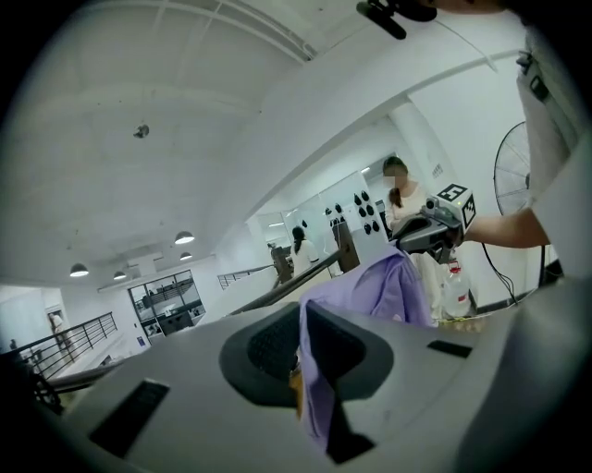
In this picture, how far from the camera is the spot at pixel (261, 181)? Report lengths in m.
2.170
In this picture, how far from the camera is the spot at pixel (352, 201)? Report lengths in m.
3.239
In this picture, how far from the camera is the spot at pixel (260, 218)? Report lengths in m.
3.836
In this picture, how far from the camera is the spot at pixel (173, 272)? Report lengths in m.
4.143
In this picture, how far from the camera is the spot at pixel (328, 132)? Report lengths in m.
1.292
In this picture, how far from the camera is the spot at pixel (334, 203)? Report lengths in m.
3.557
